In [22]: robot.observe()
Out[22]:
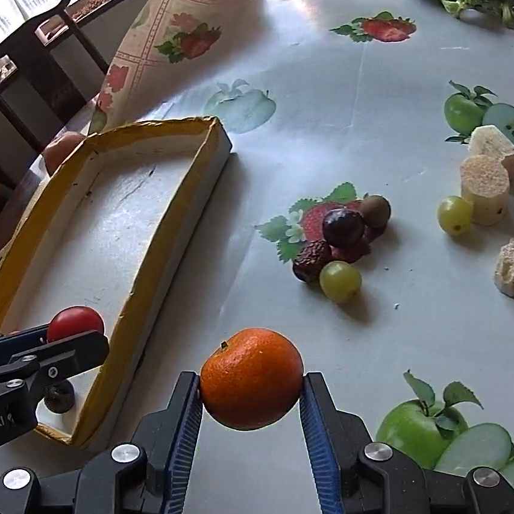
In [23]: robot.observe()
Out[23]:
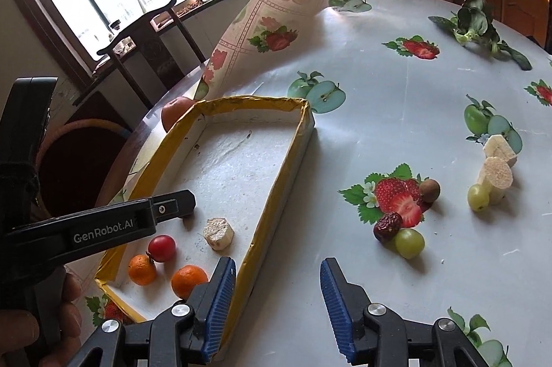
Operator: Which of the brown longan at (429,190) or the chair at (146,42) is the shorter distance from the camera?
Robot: The brown longan is closer.
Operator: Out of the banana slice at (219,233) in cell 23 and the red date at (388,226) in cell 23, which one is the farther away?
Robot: That's the banana slice.
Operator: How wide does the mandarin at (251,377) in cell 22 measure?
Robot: 3.5 centimetres or so.
